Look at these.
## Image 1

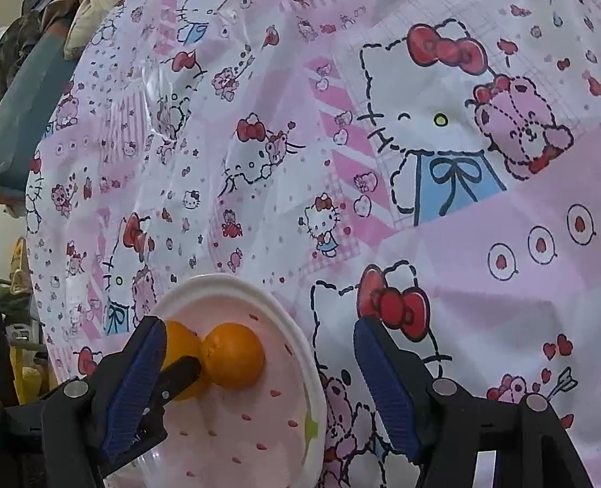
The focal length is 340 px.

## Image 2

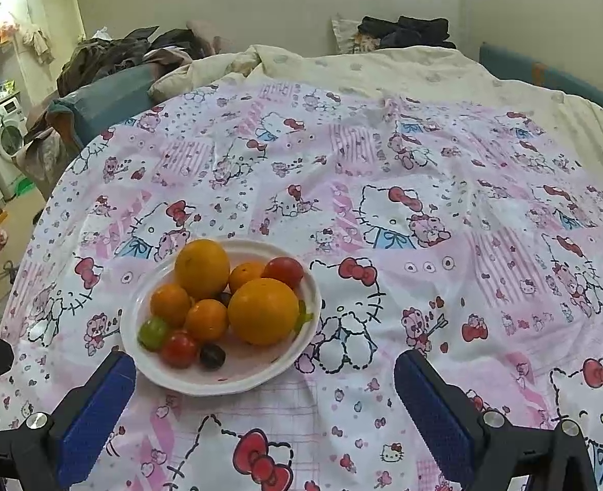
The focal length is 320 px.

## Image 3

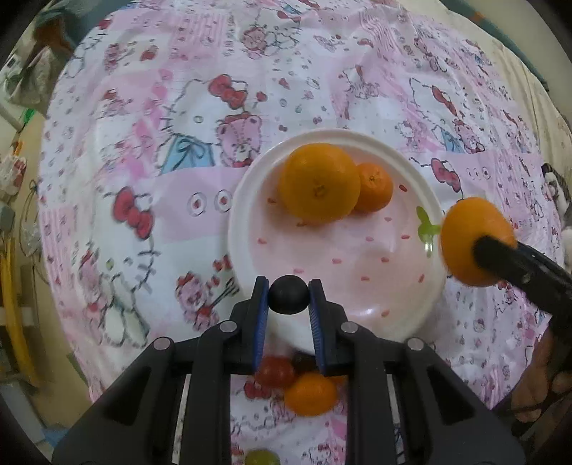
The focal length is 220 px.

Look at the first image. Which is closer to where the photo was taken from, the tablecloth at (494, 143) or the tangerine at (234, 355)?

the tablecloth

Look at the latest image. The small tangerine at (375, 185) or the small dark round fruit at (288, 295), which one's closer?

the small dark round fruit

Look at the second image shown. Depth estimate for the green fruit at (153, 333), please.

25.7 cm

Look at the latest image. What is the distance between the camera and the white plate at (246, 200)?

16.6 cm

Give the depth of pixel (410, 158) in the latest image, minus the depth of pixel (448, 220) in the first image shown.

4.8 cm

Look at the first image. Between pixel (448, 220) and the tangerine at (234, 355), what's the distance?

14.6 cm

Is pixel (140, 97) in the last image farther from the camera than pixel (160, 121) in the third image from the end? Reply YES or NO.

NO

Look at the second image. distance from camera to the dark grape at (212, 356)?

25.3 cm

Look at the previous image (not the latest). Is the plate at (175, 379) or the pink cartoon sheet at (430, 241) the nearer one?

the plate

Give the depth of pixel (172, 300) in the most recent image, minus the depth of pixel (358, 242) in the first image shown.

-4.2 cm

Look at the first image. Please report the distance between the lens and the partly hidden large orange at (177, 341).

21.2 cm

